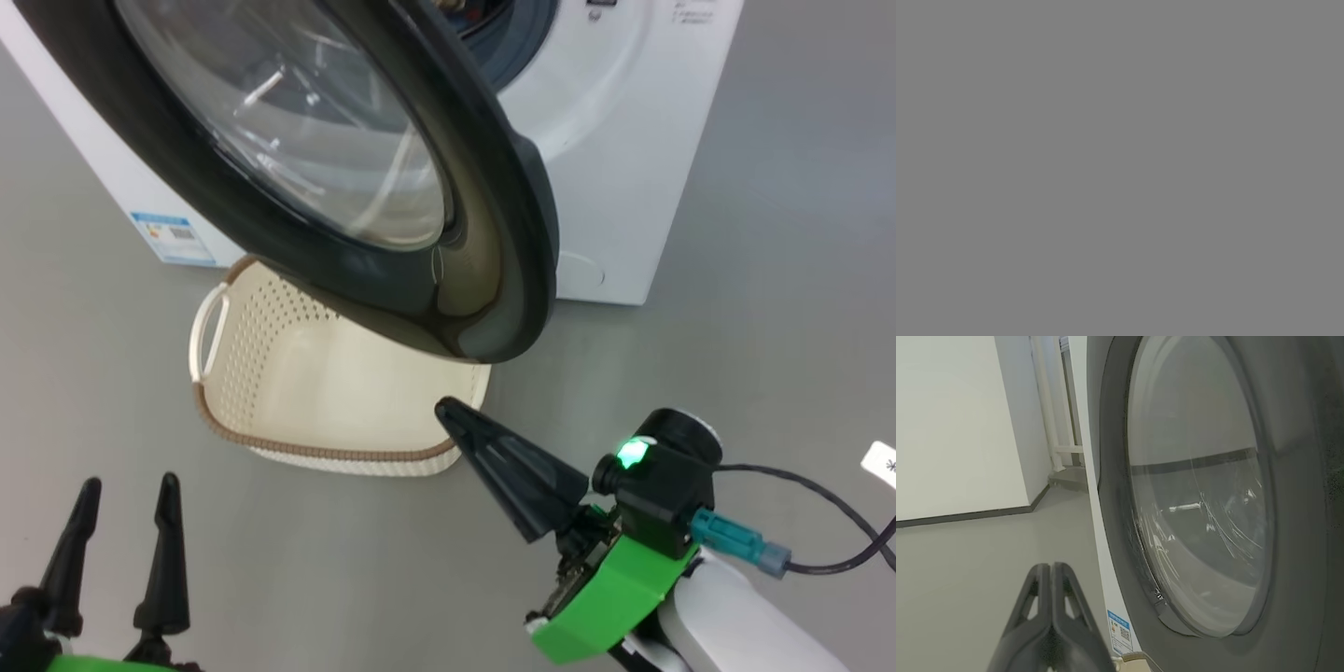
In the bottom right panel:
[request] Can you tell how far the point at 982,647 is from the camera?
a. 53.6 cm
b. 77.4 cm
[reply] b
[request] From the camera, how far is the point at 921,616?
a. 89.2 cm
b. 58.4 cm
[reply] a
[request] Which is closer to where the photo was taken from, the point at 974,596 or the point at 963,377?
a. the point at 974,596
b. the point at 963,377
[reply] a
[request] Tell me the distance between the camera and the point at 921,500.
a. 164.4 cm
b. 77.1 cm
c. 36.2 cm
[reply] a
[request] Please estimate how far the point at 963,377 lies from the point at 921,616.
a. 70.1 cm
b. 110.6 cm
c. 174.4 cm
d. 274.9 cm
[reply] b
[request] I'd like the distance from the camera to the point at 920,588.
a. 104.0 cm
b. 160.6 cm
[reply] a
